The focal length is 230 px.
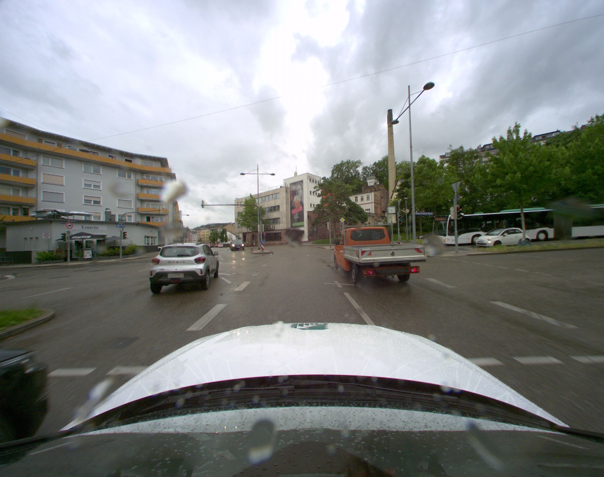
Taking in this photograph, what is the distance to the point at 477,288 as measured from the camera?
6.16 m

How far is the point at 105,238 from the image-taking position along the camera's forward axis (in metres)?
28.2

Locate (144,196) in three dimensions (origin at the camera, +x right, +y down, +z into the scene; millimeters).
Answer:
(-31620, -7880, 44179)

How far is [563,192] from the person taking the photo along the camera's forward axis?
2856 centimetres

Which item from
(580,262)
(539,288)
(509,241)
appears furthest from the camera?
(509,241)

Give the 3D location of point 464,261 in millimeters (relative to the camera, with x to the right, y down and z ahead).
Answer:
(8071, 1214, 11526)

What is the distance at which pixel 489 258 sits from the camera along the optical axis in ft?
39.4

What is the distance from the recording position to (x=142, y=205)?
45412 millimetres

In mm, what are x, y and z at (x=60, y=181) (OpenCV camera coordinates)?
(-39780, -8859, 36659)

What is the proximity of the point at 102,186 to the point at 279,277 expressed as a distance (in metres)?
48.7

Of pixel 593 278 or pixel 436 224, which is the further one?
pixel 436 224

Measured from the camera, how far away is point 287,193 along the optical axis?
5926 centimetres

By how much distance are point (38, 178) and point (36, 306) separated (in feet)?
156

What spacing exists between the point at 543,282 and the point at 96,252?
36010 mm

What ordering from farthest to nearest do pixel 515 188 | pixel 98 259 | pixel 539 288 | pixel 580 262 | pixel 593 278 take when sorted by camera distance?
1. pixel 98 259
2. pixel 515 188
3. pixel 580 262
4. pixel 593 278
5. pixel 539 288

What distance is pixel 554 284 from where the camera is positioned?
6567 millimetres

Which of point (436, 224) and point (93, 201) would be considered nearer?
point (436, 224)

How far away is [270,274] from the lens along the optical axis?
9.82m

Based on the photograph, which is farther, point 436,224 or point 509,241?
point 436,224

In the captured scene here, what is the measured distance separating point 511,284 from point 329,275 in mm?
5537

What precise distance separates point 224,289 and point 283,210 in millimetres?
53098

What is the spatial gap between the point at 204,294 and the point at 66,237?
30836 mm

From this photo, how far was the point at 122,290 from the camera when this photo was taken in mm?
7202
